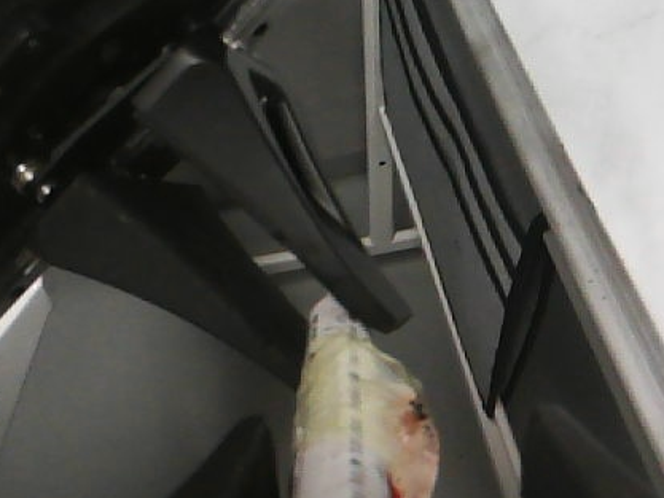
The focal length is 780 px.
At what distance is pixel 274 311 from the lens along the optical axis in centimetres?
17.4

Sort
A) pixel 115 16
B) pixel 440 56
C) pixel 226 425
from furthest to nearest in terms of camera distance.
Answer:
pixel 226 425, pixel 440 56, pixel 115 16

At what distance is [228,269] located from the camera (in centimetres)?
17.2

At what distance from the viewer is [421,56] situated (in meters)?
0.651

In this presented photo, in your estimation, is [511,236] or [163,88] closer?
[163,88]

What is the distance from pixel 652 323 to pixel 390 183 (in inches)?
35.04

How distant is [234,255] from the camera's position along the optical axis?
174mm

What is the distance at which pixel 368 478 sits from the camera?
10.7cm

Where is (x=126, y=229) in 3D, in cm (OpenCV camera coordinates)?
(-4.2, -0.4, 16.7)

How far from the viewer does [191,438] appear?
3.972 feet

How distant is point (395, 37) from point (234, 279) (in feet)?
2.005

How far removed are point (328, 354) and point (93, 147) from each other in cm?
7.4

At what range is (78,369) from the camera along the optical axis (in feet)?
4.286

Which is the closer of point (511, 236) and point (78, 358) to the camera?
point (511, 236)

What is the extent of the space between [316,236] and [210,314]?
0.028 metres

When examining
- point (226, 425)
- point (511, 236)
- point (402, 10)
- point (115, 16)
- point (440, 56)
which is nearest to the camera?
point (115, 16)

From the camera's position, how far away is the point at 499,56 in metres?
0.365

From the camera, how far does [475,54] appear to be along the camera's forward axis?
14.88 inches

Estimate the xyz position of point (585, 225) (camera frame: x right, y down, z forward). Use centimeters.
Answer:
(10.0, -1.0, 30.2)

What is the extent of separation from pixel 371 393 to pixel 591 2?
0.260 metres

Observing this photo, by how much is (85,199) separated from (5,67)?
3.0 cm

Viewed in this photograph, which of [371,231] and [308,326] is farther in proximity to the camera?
[371,231]

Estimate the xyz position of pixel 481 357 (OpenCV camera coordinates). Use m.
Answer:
(0.128, 0.093, 0.657)
